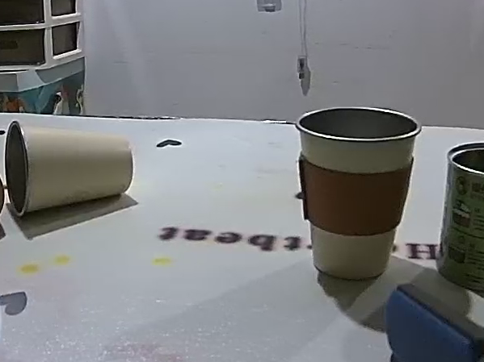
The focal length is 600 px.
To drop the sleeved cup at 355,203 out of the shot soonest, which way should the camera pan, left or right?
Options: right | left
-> left
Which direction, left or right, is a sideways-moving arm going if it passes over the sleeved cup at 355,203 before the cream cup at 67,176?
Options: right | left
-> left
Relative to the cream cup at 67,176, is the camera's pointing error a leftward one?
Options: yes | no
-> no
